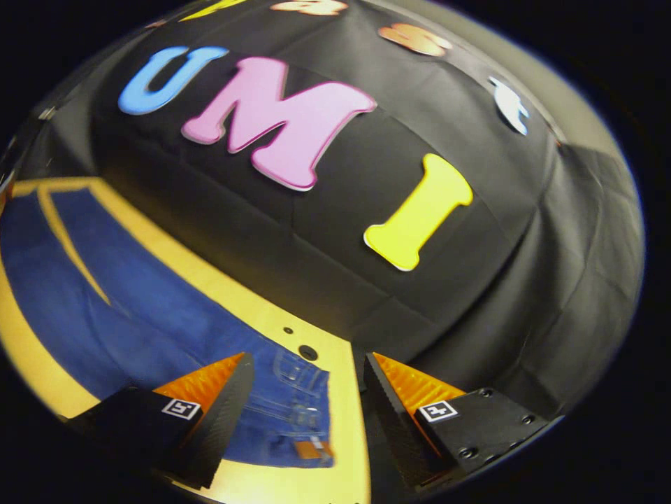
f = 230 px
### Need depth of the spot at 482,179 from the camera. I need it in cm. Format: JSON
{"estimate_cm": 46.6}

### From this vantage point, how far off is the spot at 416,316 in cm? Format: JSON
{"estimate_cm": 61.7}

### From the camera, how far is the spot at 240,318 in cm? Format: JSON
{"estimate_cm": 46.1}

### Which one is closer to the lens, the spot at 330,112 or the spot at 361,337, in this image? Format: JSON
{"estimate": "spot at 330,112"}

